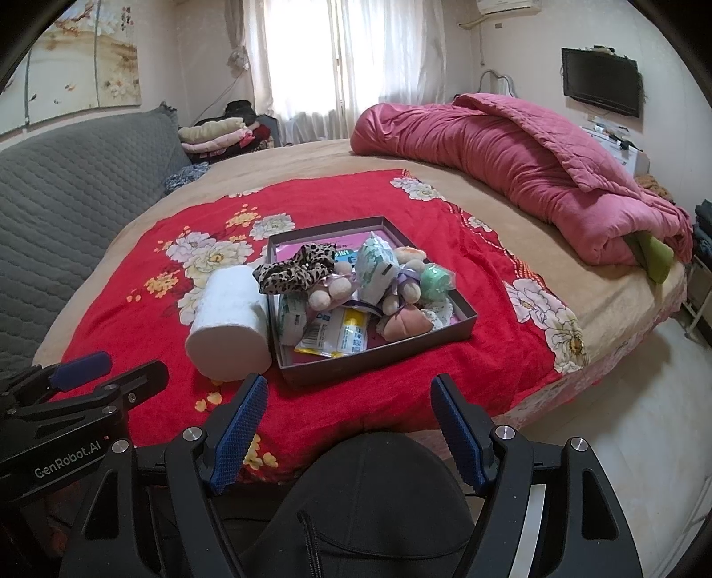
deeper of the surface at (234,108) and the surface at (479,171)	The surface at (234,108)
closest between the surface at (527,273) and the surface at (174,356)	The surface at (174,356)
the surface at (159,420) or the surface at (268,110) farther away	The surface at (268,110)
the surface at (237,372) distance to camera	0.281 m
